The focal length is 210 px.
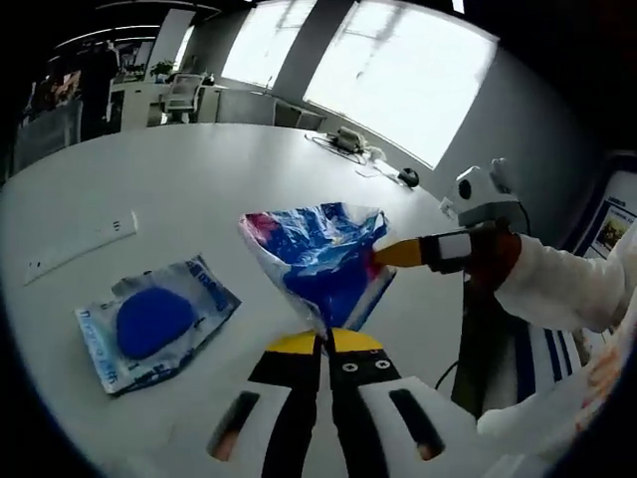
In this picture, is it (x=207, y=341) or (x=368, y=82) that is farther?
(x=368, y=82)

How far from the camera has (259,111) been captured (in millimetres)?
1130

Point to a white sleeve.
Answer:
(557, 289)

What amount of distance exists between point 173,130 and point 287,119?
154.9cm

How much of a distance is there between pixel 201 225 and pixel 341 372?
34.2 centimetres

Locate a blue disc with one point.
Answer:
(149,324)

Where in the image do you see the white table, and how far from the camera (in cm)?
(199,189), 38.6 cm

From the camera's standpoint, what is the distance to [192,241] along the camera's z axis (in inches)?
11.27

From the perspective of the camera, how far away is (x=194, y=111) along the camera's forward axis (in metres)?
2.138

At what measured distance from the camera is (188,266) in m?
0.236

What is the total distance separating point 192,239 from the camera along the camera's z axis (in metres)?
0.288

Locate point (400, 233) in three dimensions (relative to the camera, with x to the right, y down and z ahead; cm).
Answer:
(23.6, -1.1, 62.4)

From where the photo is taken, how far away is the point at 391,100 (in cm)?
172.4

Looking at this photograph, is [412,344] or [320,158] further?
[320,158]

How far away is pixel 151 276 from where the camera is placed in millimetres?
197

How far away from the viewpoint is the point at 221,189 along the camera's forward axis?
41.8cm

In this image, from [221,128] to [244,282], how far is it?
2.514 ft

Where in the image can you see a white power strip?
(80,249)

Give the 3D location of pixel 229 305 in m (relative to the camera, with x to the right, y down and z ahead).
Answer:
(-0.113, 0.081, 0.224)

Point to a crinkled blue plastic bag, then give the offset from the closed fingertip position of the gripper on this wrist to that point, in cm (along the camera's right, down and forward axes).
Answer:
(323,259), offset (0.2, -3.4, 2.8)

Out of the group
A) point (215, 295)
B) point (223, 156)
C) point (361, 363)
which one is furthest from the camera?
point (223, 156)

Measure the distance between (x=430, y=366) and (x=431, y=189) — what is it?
1.861 meters
